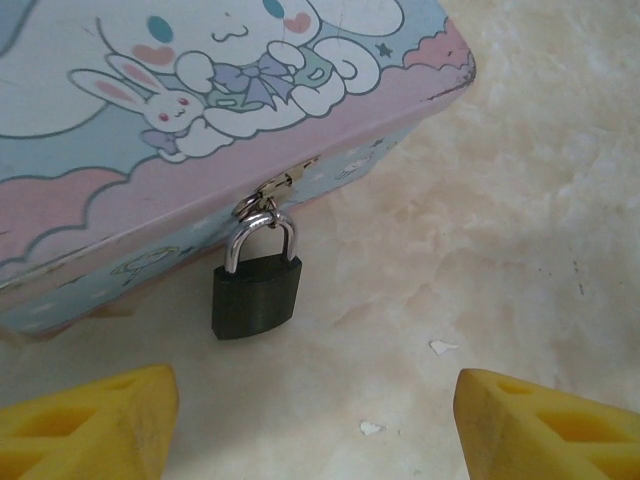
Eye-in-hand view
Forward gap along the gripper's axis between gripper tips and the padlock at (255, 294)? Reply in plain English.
Along the gripper's pointing direction, the padlock at (255, 294) lies ahead of the fingertips by 45 mm.
